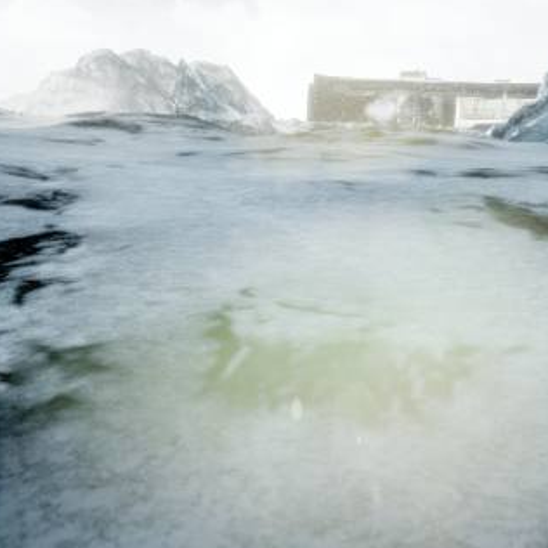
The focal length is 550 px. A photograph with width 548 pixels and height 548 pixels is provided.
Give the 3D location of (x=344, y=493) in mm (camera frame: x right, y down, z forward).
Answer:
(107, 301, 831)

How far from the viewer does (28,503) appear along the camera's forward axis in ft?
2.79

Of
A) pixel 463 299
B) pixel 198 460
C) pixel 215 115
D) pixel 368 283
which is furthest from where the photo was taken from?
pixel 215 115

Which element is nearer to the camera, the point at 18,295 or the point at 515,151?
the point at 18,295

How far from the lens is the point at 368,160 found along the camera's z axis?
4.52 meters

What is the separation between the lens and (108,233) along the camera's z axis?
80.8 inches

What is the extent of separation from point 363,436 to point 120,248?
1.12 meters

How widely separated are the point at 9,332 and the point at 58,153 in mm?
4548

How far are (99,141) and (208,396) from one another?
6.44 meters

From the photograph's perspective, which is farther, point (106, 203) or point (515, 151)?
point (515, 151)

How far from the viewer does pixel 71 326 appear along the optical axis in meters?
1.25

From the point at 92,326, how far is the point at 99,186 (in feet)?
6.17

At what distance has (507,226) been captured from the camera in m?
1.94

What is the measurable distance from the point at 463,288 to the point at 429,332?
314mm

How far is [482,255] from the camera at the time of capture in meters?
1.71

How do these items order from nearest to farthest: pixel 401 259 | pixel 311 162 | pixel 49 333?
pixel 49 333, pixel 401 259, pixel 311 162

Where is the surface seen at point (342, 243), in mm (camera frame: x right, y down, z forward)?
(239, -109, 1865)

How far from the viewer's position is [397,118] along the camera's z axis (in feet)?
157

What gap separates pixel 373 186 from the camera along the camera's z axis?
299 cm

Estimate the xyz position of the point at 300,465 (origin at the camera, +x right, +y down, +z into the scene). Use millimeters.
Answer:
(49, 275, 879)

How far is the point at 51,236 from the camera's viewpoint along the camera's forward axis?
2054 millimetres

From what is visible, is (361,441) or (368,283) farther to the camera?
(368,283)

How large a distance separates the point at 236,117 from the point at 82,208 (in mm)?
38756
